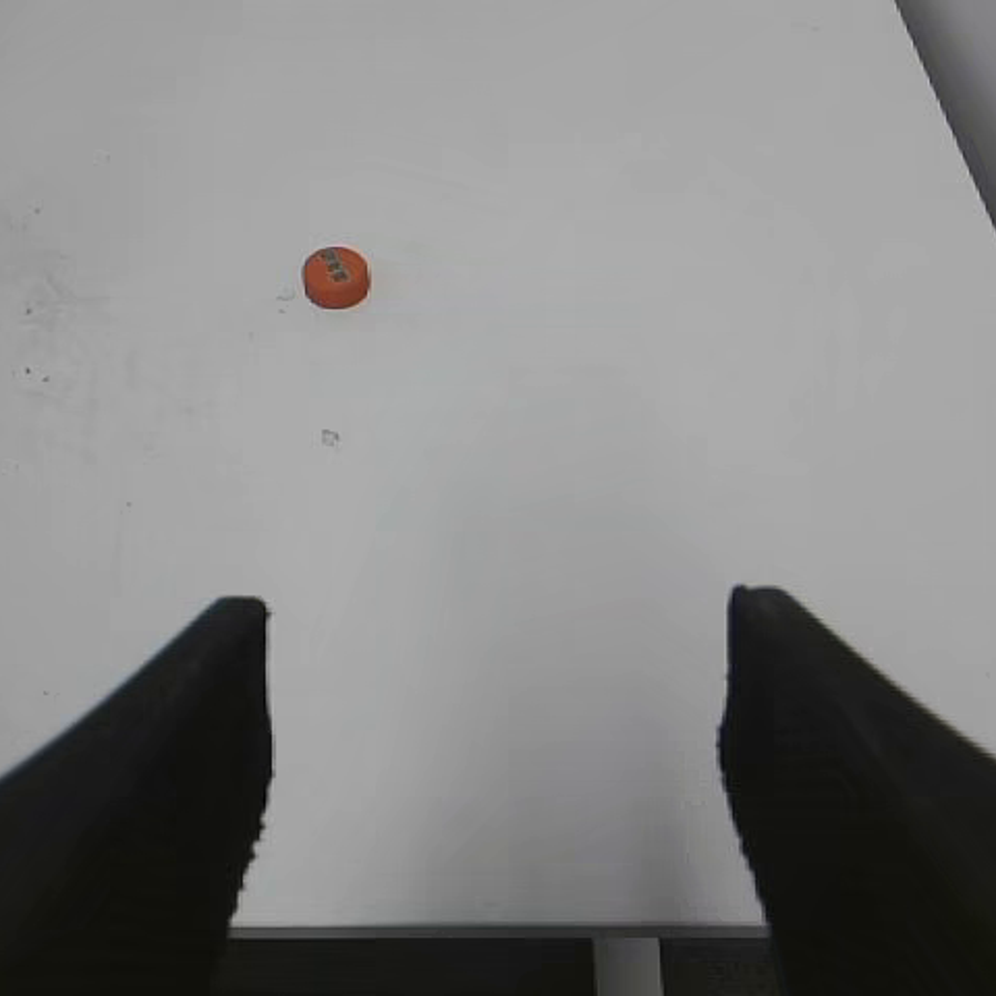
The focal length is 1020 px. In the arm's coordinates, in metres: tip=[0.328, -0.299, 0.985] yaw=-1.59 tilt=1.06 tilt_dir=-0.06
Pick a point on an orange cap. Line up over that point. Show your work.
Orange cap: pixel (335, 274)
Going straight down, the gripper lands at: (440, 989)
Gap right in the picture ~ -0.054 m
Gap up in the picture ~ 0.280 m
Picture right, in the arm's axes = (cos(yaw), sin(yaw)) = (cos(-1.59), sin(-1.59)) = (-0.019, -1.000)
Picture up, in the arm's axes = (-sin(yaw), cos(yaw)) = (1.000, -0.019)
Move = gap right * picture right + gap up * picture up = -0.054 * (-0.019, -1.000) + 0.280 * (1.000, -0.019) = (0.281, 0.049) m
Target = tip + move = (0.328, -0.299) + (0.281, 0.049) = (0.609, -0.250) m
Distance to move = sqrt(0.281**2 + 0.049**2) = 0.285 m
Lined up to begin with (within 0.02 m)? 0.285 >= 0.02, so no
